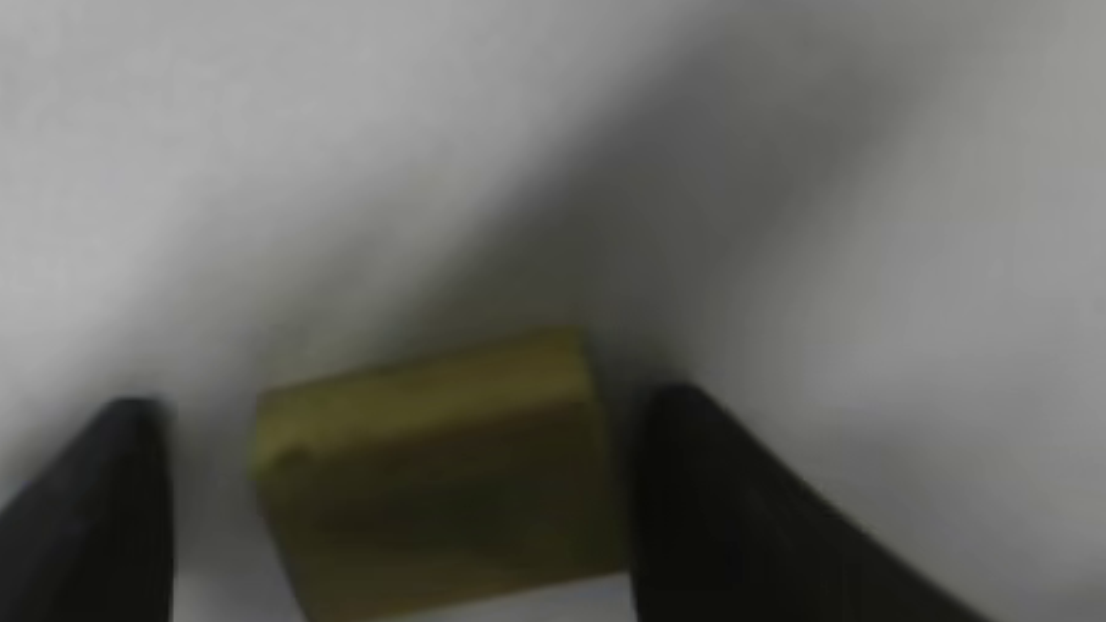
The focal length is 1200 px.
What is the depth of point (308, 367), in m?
0.115
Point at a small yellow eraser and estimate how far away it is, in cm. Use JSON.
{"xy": [438, 476], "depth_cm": 10.7}
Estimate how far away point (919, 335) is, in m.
0.115
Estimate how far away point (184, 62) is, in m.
0.102
